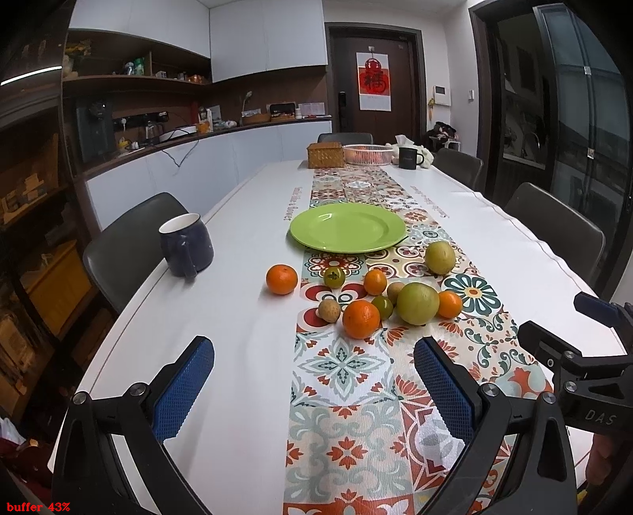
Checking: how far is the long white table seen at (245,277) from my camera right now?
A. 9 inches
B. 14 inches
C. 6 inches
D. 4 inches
B.
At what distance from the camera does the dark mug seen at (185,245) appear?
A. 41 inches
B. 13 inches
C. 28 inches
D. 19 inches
B.
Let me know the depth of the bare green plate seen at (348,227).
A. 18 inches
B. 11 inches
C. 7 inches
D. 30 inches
A.
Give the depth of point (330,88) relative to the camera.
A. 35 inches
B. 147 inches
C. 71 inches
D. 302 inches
C.
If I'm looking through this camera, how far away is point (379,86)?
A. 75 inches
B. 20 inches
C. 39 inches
A.
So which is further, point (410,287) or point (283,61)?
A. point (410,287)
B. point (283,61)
B.
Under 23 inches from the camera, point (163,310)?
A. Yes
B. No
A.
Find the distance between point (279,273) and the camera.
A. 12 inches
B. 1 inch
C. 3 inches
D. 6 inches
A.
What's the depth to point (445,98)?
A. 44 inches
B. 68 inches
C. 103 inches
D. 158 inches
B.
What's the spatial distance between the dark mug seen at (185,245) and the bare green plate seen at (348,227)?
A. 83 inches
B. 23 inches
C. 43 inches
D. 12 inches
D.
